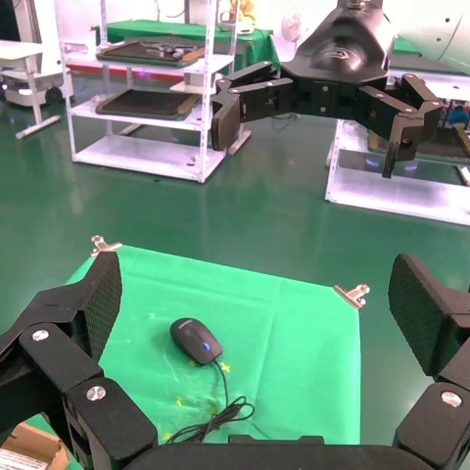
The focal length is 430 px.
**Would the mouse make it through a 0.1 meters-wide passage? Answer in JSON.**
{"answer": true}

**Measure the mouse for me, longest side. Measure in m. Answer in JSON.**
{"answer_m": 0.096}

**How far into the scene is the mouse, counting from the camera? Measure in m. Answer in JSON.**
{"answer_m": 0.737}

